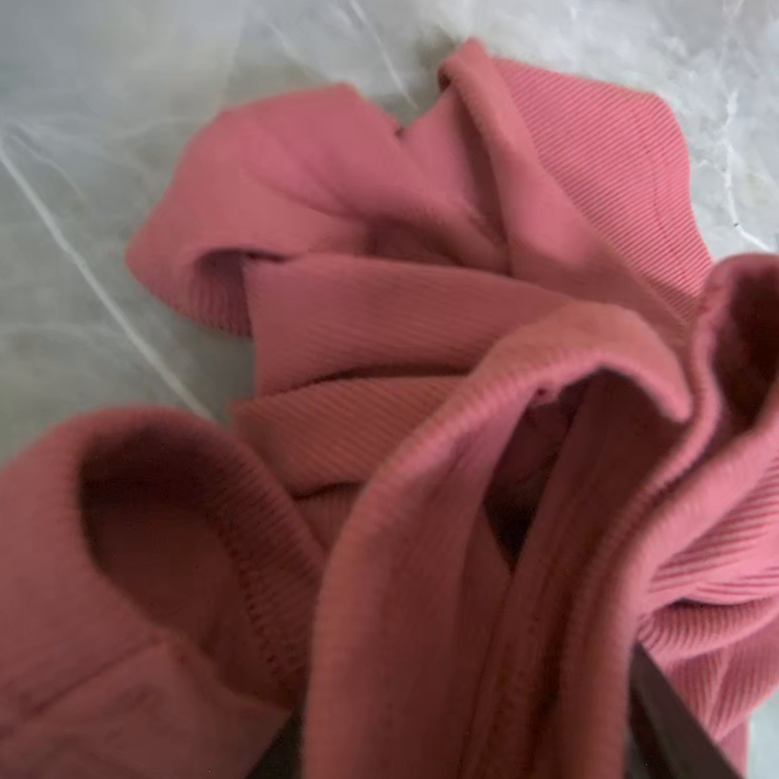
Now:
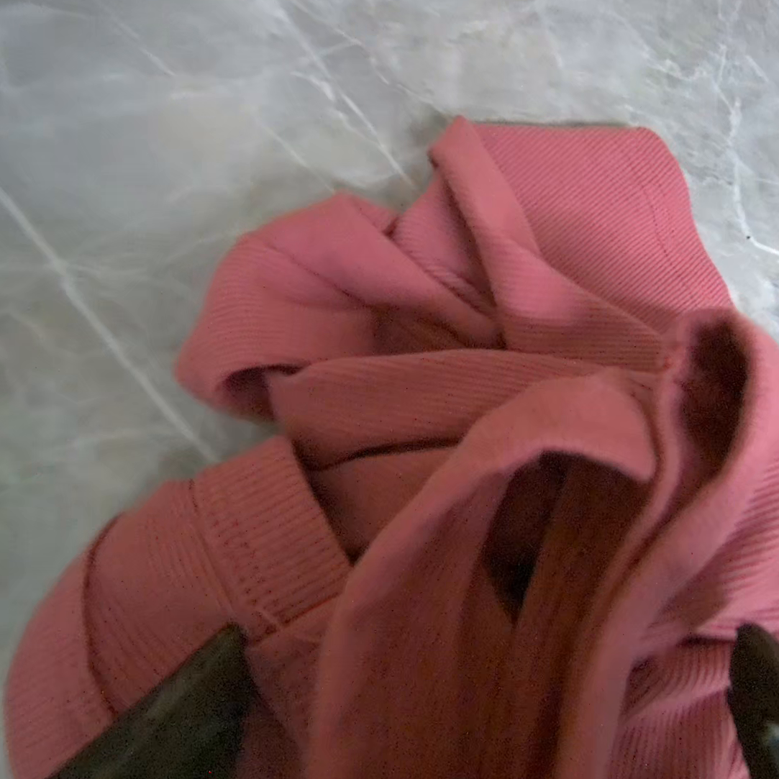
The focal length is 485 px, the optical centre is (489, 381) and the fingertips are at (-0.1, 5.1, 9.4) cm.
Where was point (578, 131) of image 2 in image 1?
[591, 83]
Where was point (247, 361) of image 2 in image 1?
[228, 240]
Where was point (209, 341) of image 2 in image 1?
[181, 214]
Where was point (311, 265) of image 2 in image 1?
[305, 156]
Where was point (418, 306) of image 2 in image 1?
[423, 222]
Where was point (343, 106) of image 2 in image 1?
[346, 5]
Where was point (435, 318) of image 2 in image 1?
[438, 240]
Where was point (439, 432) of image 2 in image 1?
[444, 355]
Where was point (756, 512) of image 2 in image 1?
[771, 473]
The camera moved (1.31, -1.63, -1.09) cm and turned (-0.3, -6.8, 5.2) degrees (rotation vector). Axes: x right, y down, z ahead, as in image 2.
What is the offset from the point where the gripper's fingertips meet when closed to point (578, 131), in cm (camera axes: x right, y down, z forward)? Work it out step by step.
Match in image 1: (591, 83)
Lens distortion: small
Corrected for the turn = (591, 83) rotated by (0.3, 6.8, -5.2) degrees = (624, 60)
Disparity in y = 60 − 131 = -71 px
Pixels from centre = 60 − 381 = -321 px
Depth = (focal length × move down − pixels from centre × move ahead) / disparity = (485 × (-1.63) − (-321) × (-1.09)) / (-71) = (-790.55 − 349.89) / (-71) = -1140.44 / (-71) = 16.1 cm
Right of the camera ≈ 3.0 cm
Down from the camera ≈ -7.8 cm
From the fingertips = (right, down, depth) − fingertips = (3.0, -7.8, 16.1) − (-0.1, 5.1, 9.4) = (3.1, -12.9, 6.7) cm
Between the fingers? no
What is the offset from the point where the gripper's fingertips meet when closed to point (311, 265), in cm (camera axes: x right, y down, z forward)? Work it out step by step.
Match in image 1: (305, 156)
Lens distortion: small
Corrected for the turn = (305, 156) rotated by (0.3, 6.8, -5.2) degrees = (349, 176)
Disparity in y = 176 − 265 = -89 px
Pixels from centre = 176 − 381 = -205 px
Depth = (focal length × move down − pixels from centre × move ahead) / disparity = (485 × (-1.63) − (-205) × (-1.09)) / (-89) = (-790.55 − 223.45) / (-89) = -1014 / (-89) = 11.4 cm
Right of the camera ≈ -4.2 cm
Down from the camera ≈ -2.5 cm
From the fingertips = (right, down, depth) − fingertips = (-4.2, -2.5, 11.4) − (-0.1, 5.1, 9.4) = (-4.1, -7.6, 2.0) cm
Between the fingers? no
